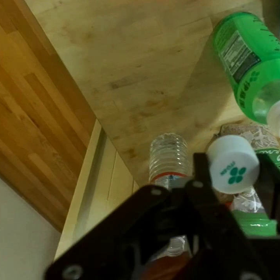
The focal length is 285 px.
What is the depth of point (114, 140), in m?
0.469
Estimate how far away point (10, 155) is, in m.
1.596
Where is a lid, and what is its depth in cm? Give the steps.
Pixel: (233, 165)
Edge pixels: (228, 135), (238, 192)
Span in pixels = √((238 - 228)² + (192 - 135)²) = 58 px
Real span ≈ 3.4 cm
Distance from the camera = focal length · real span / span in pixels = 285 · 3.4 / 58 = 16.7 cm
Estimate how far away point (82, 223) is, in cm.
83.4
